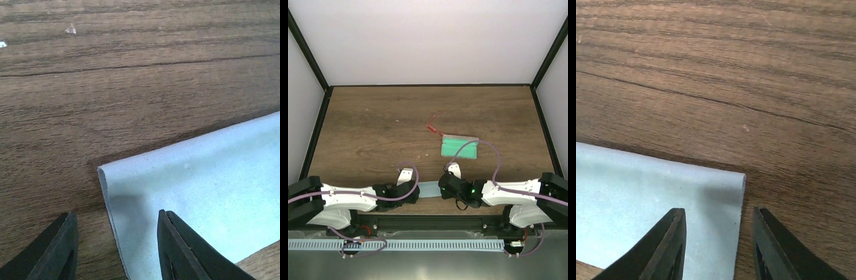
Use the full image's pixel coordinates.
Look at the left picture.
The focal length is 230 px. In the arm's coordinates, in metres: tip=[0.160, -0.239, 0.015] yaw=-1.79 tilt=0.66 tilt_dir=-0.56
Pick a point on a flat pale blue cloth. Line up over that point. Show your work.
Flat pale blue cloth: pixel (207, 192)
Going straight down, the gripper lands at: (114, 222)
Error right in the picture ~ 0.048 m
Error up in the picture ~ 0.013 m
Picture right, in the arm's axes = (cos(yaw), sin(yaw)) = (cos(-1.79), sin(-1.79)) = (-0.217, -0.976)
Picture up, in the arm's axes = (-sin(yaw), cos(yaw)) = (0.976, -0.217)
Move = error right * picture right + error up * picture up = 0.048 * (-0.217, -0.976) + 0.013 * (0.976, -0.217) = (0.002, -0.050) m
Target = tip + move = (0.160, -0.239) + (0.002, -0.050) = (0.162, -0.289) m
Distance to move = sqrt(0.002**2 + (-0.050)**2) = 0.050 m
Lined up before moving (within 0.02 m)? 0.050 >= 0.02, so no
